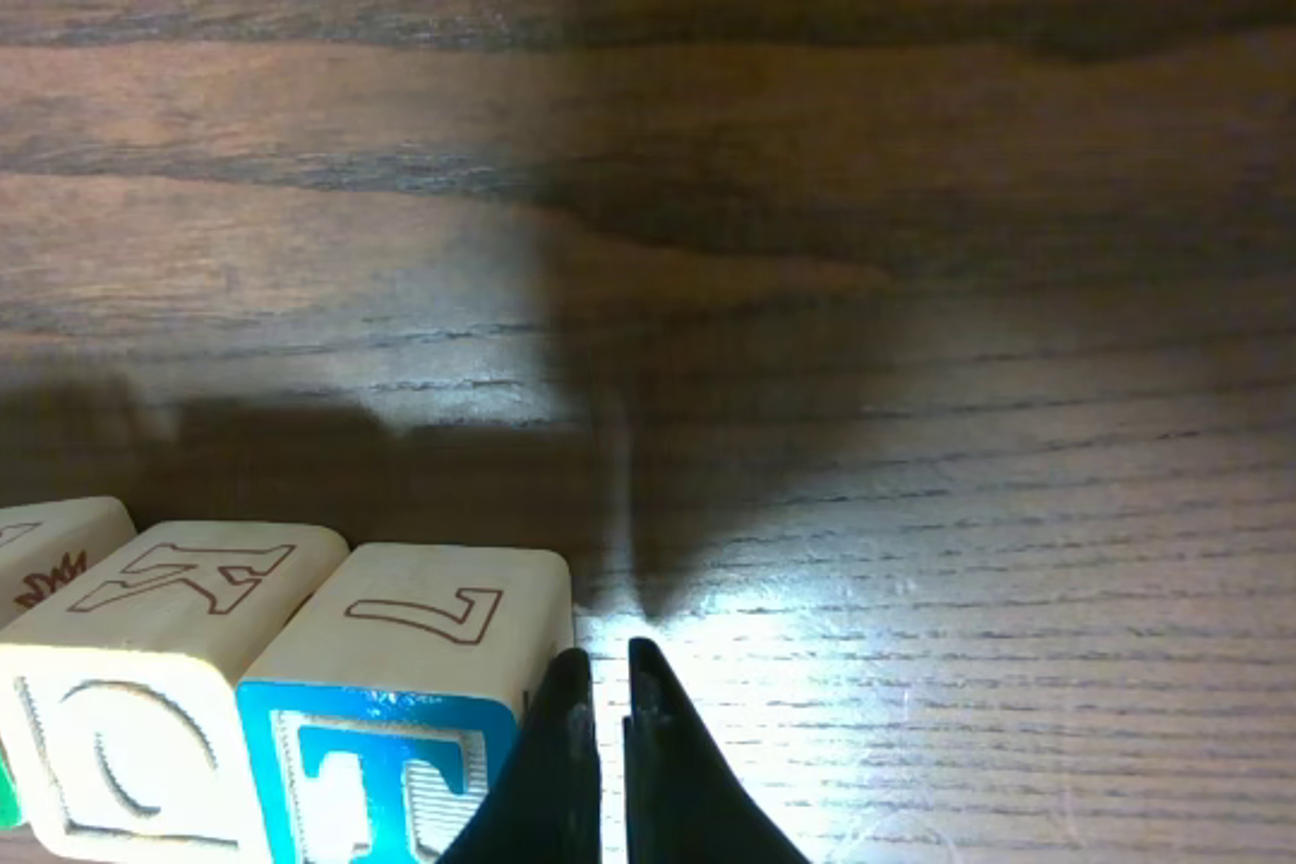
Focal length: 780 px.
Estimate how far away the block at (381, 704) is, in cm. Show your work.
Real size ≈ 3.0 cm
Edges: (241, 704), (526, 704)
Size in pixels = 526 - 241 = 285 px
Depth = focal length * real size / size in pixels = 780 * 3.0 / 285 = 8.2 cm
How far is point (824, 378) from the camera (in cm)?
8.8
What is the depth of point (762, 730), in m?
0.11
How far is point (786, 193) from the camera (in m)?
0.08
